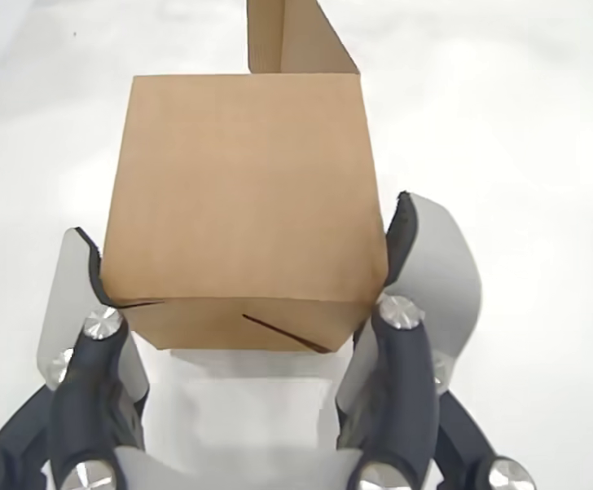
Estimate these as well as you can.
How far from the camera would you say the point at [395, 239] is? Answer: 10.5 cm
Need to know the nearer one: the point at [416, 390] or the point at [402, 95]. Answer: the point at [416, 390]
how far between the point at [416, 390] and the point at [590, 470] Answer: 12.5 cm
